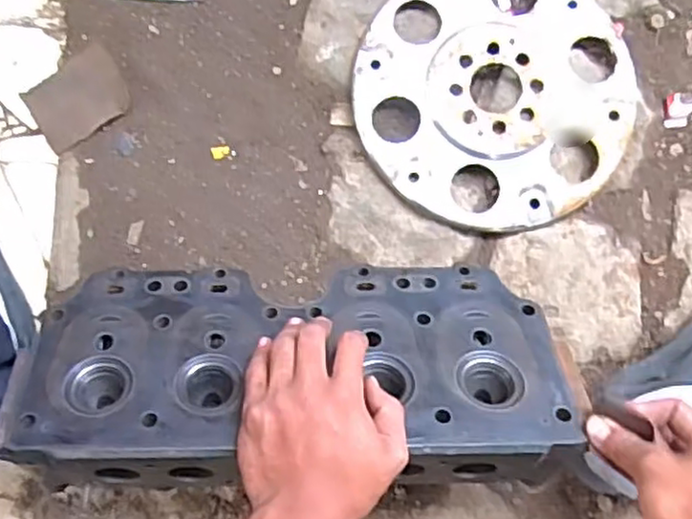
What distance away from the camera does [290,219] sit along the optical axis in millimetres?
672

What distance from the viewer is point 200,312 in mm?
560

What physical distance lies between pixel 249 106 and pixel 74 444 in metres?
0.363

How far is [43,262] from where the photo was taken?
65.0 cm

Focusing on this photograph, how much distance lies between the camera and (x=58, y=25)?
0.664 m

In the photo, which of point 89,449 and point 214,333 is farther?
point 214,333

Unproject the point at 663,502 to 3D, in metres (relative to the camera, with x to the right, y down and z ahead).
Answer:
(0.186, 0.143, 0.429)

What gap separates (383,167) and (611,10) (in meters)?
0.281

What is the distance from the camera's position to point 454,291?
0.594 m

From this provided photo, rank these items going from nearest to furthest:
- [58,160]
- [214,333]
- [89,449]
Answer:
[89,449] → [214,333] → [58,160]

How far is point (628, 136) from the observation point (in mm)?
689

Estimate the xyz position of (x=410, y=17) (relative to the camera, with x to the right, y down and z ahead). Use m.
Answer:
(0.062, -0.237, 0.678)

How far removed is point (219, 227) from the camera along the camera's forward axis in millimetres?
669

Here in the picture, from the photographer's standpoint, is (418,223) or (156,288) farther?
(418,223)

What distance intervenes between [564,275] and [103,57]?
49.7 cm

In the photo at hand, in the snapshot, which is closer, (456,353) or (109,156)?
(456,353)

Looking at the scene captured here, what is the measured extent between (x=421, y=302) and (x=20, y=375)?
324 millimetres

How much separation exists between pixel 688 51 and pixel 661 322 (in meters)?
0.273

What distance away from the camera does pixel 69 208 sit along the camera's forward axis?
2.146ft

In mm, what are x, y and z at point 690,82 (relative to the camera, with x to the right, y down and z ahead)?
(341, -177, 716)

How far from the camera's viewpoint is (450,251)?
2.210 ft

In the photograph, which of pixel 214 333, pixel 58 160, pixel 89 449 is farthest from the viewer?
pixel 58 160

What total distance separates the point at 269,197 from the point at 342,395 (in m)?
0.269
